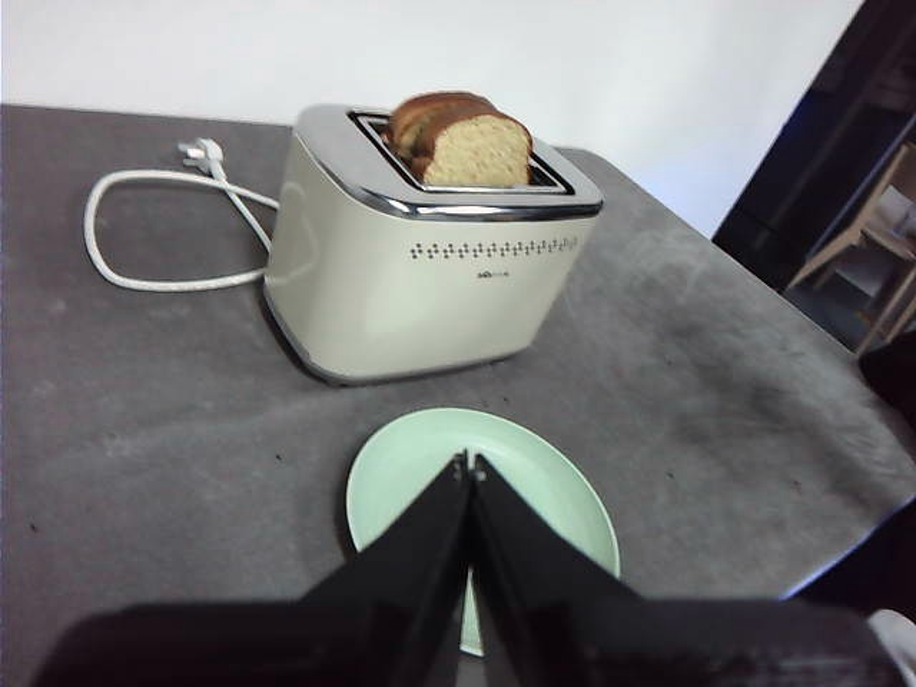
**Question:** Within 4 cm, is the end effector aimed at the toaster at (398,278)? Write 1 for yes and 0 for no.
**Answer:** 0

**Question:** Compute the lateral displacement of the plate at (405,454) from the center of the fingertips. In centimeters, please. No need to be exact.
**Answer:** 5 cm left.

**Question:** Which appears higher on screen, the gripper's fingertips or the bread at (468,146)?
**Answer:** The bread at (468,146) is higher in the photo.

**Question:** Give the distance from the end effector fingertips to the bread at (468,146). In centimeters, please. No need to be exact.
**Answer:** 38 cm away.

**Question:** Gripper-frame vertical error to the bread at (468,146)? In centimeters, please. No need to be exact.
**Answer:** Move 4 cm up.

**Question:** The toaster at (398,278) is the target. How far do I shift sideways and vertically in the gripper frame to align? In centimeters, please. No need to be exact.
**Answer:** It's 5 cm left and 4 cm down.

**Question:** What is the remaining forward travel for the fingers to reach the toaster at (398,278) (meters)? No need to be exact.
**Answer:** Approx. 0.33 m.

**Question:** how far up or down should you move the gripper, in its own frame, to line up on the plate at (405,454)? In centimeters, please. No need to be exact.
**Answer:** The gripper should go 18 cm down.

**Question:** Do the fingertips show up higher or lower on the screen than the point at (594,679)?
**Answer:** The fingertips are higher in the 2D image.

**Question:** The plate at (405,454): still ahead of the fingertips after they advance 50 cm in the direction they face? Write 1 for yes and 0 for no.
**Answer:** 0

